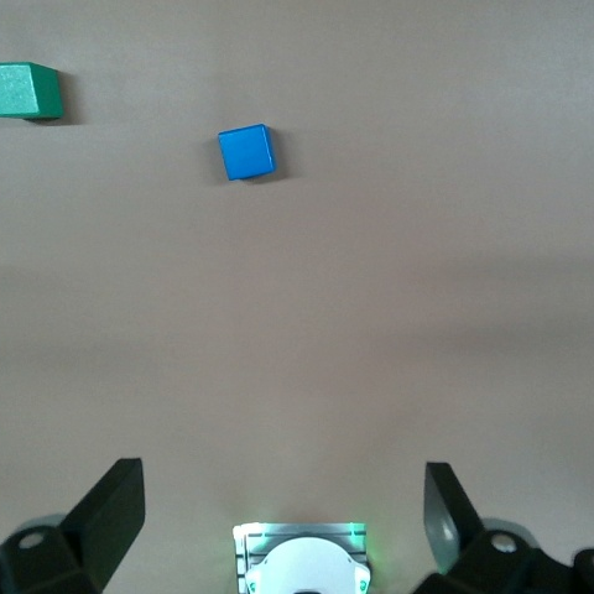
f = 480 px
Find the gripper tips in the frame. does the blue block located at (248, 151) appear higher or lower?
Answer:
Higher.
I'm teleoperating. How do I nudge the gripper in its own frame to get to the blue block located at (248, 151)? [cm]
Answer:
left 6.2; up 17.4; forward 36.1
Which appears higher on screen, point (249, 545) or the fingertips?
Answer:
The fingertips.
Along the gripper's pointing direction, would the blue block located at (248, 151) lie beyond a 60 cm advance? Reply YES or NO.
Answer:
NO.
